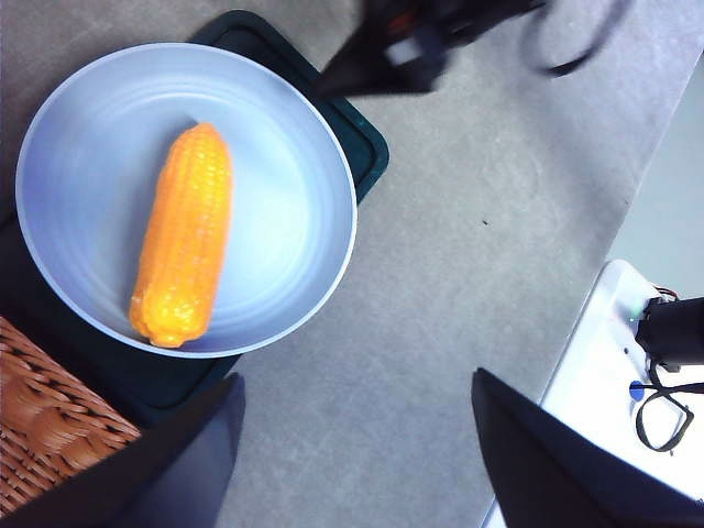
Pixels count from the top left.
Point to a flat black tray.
column 363, row 144
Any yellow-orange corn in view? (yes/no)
yes
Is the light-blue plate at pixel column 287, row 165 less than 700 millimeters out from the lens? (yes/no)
yes
